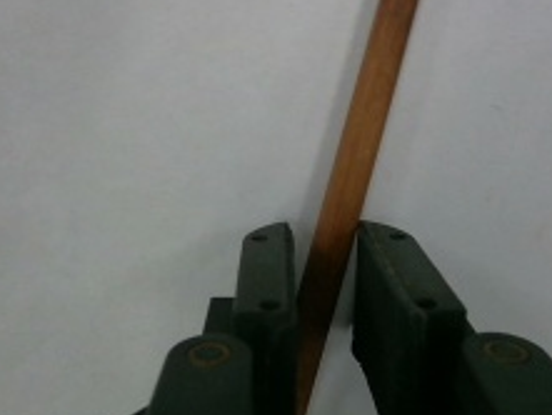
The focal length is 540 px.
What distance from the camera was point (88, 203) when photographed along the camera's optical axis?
106 millimetres

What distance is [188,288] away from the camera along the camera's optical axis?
4.26 inches

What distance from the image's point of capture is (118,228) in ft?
0.35

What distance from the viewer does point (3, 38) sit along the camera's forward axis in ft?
0.33

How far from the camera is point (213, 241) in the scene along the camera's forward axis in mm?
107

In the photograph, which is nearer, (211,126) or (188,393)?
(188,393)

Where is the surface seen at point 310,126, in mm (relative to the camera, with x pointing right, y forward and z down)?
(7, 106, -16)

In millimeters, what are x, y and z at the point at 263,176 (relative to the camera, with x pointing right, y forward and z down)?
(-2, 106, -6)

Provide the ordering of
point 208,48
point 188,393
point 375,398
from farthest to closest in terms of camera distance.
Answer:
point 208,48, point 375,398, point 188,393

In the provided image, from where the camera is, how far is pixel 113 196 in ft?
0.35

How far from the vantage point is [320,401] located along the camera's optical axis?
112 millimetres

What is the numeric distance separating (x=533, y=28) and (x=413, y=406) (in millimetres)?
77

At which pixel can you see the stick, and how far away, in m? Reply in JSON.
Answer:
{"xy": [363, 143], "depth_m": 0.105}

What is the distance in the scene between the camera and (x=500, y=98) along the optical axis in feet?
0.35

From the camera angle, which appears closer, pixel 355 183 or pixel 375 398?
pixel 375 398

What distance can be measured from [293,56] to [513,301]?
67 millimetres

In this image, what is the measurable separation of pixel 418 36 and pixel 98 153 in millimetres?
65

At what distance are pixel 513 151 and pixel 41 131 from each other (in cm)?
9.2
